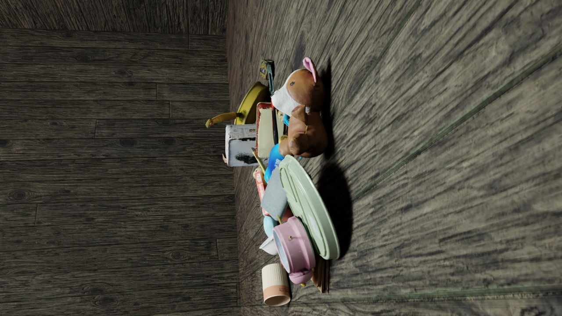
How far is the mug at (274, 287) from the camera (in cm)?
126.8
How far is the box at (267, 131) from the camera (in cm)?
125.8
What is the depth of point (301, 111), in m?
0.776
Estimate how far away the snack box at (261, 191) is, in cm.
133.3
